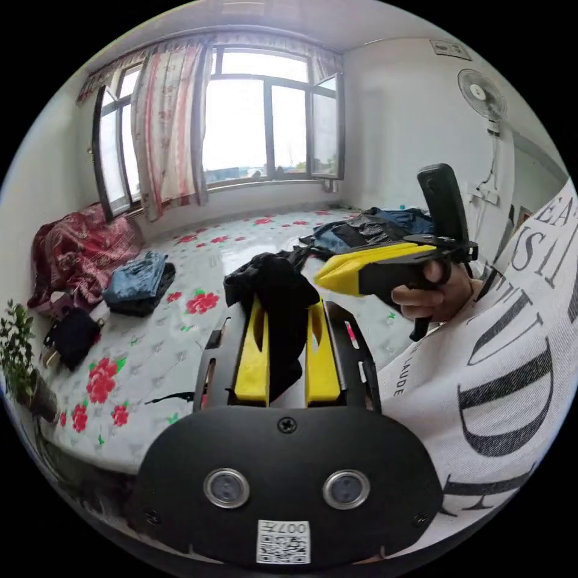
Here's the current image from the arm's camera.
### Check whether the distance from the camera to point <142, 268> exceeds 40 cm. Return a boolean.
True

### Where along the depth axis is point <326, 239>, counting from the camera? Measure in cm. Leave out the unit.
99.7

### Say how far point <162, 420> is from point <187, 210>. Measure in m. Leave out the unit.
1.907

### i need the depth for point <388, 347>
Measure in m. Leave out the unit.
0.462

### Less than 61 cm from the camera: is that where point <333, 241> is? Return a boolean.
False

